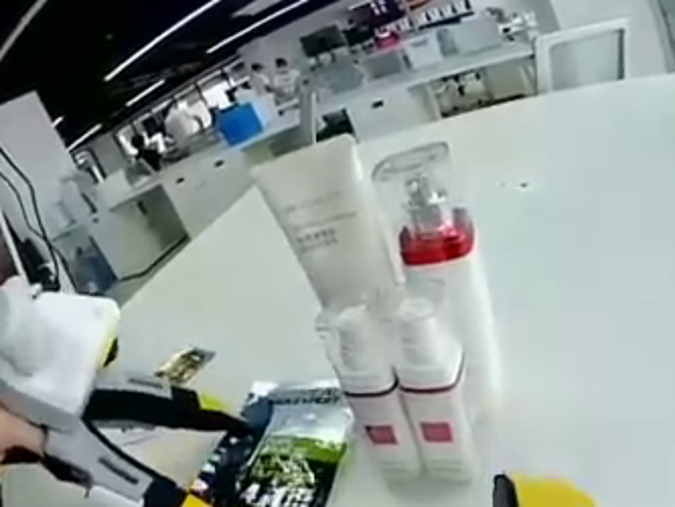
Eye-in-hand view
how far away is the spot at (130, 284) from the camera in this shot The depth is 3410 millimetres.
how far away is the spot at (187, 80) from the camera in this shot The depth is 5103 millimetres.
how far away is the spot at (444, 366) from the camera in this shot The depth is 179 millimetres.
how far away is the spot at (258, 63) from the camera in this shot The depth is 5248 millimetres.
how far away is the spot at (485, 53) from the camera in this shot The depth is 2450 millimetres.
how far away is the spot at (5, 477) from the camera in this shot The depth is 346 millimetres.
